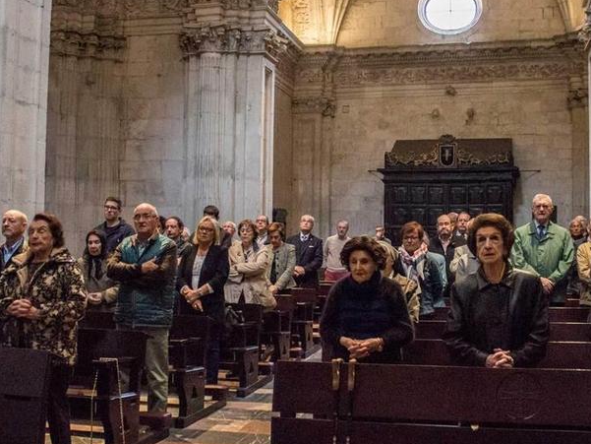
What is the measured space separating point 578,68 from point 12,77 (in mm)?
18463

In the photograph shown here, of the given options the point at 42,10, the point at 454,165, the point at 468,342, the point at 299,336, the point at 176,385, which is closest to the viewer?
the point at 468,342

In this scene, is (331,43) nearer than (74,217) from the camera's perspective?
No

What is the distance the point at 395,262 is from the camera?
6360 mm

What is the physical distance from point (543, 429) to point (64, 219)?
15.1 meters

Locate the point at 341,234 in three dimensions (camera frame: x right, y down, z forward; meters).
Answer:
(0.76, 0.21, 11.89)

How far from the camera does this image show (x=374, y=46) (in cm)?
2413

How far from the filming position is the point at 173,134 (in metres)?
17.8

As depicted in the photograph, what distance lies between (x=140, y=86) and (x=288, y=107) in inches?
276

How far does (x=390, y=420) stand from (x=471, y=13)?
72.8 feet

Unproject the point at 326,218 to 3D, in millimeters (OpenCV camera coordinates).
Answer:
(1044, -131, 24072)

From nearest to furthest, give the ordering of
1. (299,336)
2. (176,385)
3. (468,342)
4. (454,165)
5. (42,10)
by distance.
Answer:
(468,342) < (176,385) < (42,10) < (299,336) < (454,165)

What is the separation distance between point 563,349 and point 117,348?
360cm

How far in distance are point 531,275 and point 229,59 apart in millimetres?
13753

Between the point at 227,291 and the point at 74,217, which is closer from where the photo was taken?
the point at 227,291

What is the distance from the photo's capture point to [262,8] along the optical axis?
1713 cm

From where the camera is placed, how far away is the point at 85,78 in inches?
693

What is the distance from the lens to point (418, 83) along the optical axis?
2394 cm

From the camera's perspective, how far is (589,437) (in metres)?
3.45

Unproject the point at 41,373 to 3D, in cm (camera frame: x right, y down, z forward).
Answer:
(-136, 81, 395)

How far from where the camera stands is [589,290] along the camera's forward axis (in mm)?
7242

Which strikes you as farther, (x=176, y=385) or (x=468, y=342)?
(x=176, y=385)

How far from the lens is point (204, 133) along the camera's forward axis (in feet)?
55.3
